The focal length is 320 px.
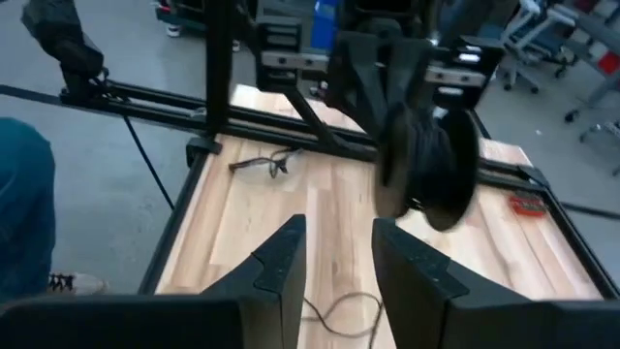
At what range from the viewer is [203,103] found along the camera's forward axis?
0.62 meters

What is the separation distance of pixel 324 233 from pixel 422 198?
0.36m

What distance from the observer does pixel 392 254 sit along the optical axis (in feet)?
0.28

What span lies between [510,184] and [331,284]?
1.613 ft

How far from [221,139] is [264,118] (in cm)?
10.0

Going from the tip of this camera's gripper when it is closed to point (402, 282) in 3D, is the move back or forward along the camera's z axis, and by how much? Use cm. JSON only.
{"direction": "back", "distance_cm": 3.1}

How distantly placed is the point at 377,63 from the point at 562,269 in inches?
23.38

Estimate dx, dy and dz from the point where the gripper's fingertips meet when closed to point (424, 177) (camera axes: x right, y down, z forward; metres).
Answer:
(0.043, -0.018, 0.039)

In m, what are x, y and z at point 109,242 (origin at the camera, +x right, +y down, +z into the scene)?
(-0.756, 0.250, 1.167)

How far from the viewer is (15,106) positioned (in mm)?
1516

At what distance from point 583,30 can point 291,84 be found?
12.935 ft

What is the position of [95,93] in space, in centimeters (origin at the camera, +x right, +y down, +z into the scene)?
(-39.4, -15.0, 56.7)

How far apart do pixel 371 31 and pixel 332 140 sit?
0.40 meters

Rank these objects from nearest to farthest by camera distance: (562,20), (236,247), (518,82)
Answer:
(236,247) → (562,20) → (518,82)

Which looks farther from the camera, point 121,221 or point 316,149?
point 121,221

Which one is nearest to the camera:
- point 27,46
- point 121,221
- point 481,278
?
point 481,278

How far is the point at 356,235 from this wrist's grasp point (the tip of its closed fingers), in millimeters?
422

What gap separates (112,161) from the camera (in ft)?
4.67

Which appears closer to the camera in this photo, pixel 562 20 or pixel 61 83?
pixel 61 83

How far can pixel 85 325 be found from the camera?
0.115 feet

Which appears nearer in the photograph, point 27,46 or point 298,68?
point 298,68

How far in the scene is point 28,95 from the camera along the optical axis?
5.164 feet

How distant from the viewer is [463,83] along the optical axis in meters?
0.24

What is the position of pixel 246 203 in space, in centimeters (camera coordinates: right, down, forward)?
(-10.6, 4.4, 51.1)

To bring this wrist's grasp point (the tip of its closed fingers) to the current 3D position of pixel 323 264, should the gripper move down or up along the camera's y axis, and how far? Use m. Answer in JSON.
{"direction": "down", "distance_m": 0.113}

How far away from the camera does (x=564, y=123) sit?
288.3cm

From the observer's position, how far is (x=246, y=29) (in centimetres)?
47.1
